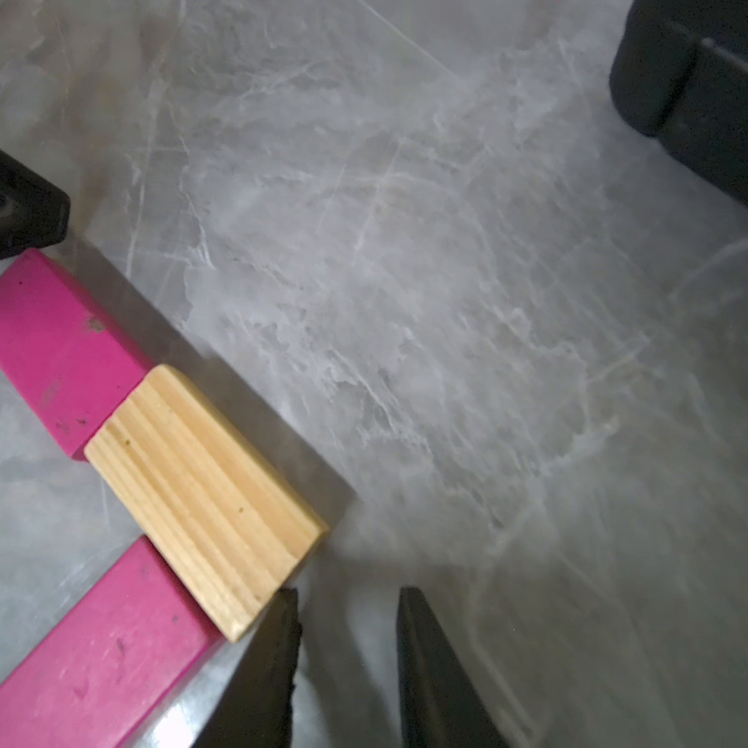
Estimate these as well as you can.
Please estimate the fingertips' distance from the wood block at column 204, row 498.
A) 1.3 cm
B) 4.1 cm
C) 2.3 cm
B)

